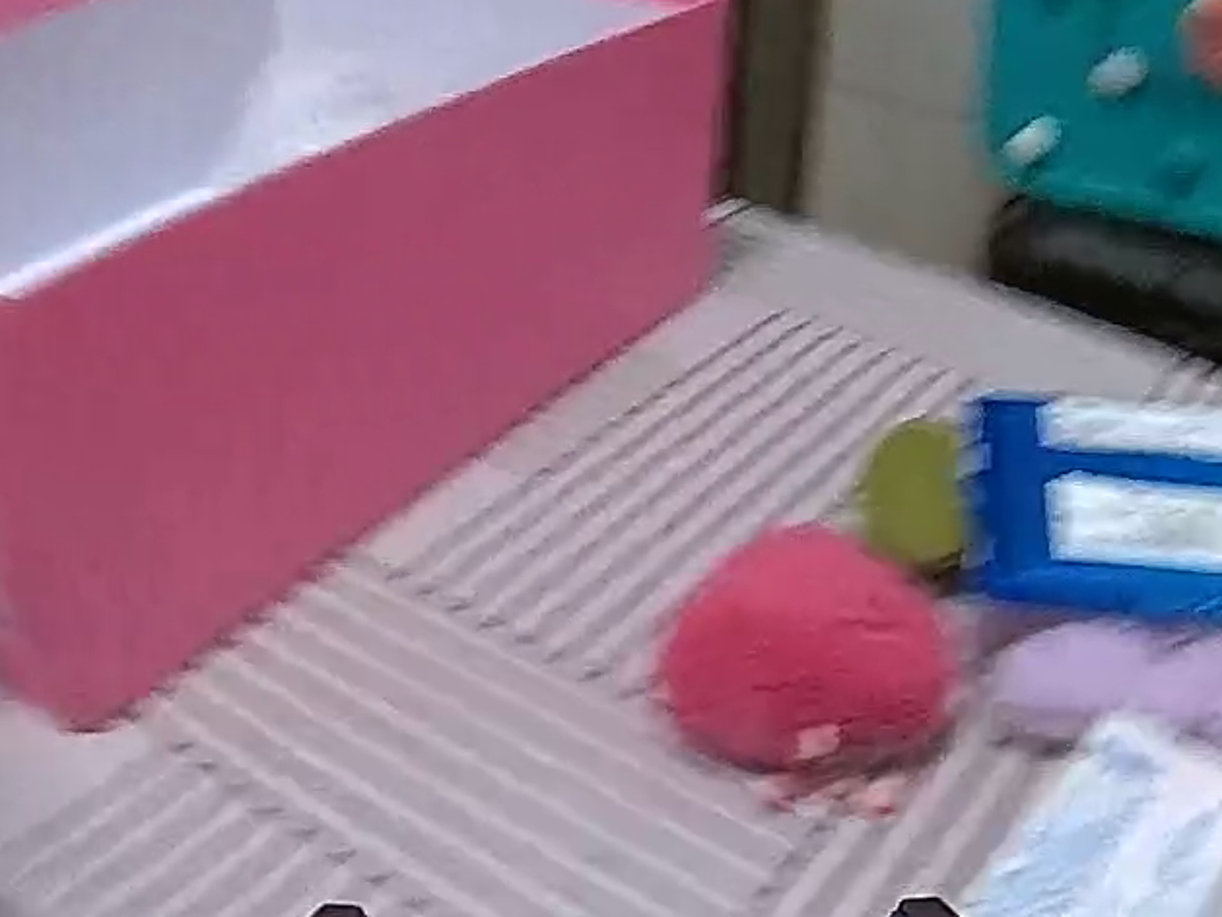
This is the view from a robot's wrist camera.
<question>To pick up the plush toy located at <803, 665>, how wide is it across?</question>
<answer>~0.061m</answer>
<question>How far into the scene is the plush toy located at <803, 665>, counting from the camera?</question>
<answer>~0.301m</answer>
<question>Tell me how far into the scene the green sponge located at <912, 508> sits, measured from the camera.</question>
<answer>~0.361m</answer>
